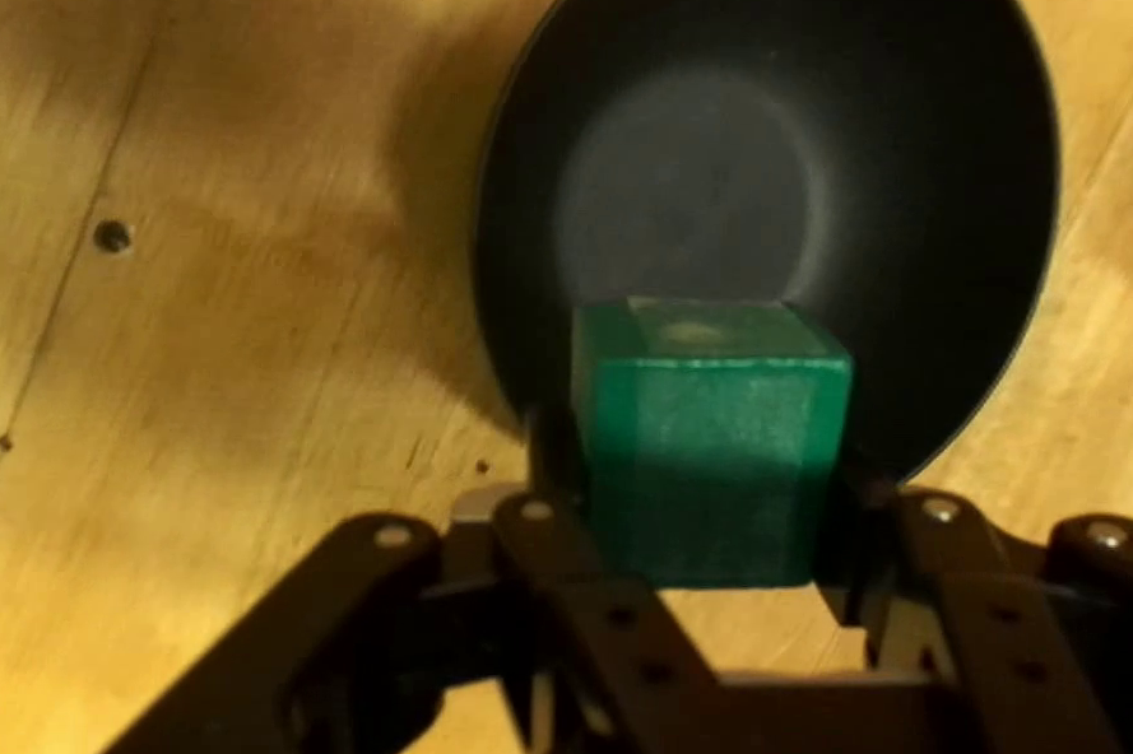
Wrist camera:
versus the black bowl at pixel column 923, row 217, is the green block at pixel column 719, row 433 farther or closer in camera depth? closer
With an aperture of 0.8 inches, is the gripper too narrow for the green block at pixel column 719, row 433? yes
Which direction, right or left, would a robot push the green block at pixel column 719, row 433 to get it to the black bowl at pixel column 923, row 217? right
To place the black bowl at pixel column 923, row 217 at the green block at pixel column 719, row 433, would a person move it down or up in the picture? down
